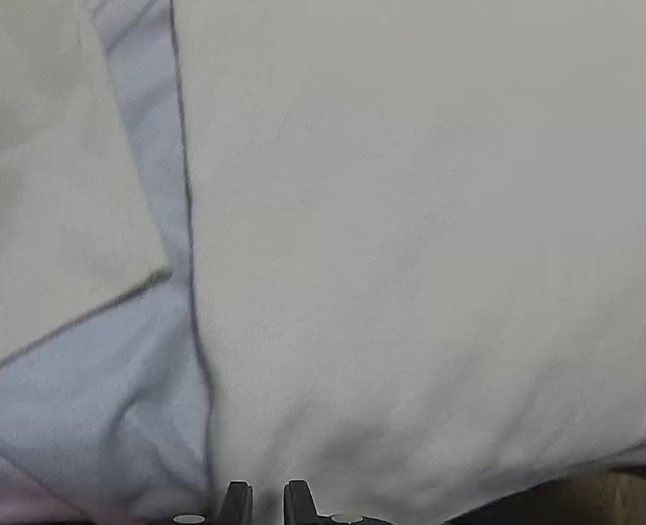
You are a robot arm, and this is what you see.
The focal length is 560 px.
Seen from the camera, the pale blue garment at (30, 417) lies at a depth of 16 centimeters.
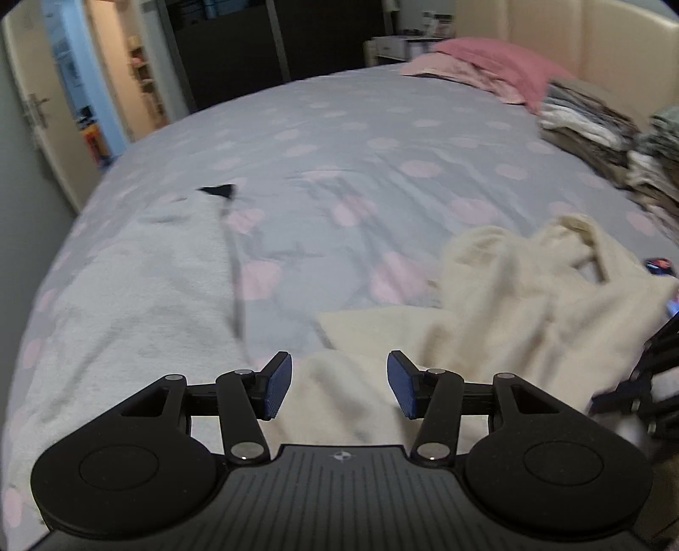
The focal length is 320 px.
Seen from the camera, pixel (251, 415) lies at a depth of 7 centimeters.
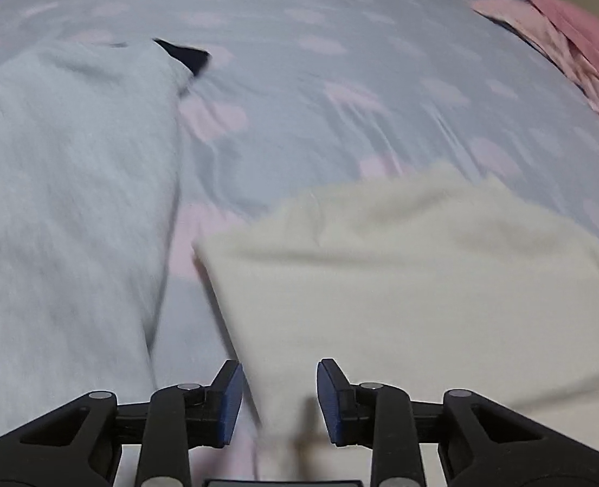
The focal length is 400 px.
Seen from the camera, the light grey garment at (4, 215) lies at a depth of 18 centimeters.
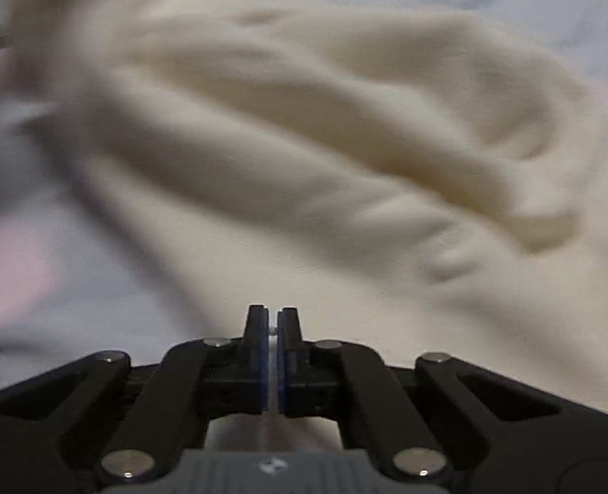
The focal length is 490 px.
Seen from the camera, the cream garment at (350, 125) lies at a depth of 20 centimeters.
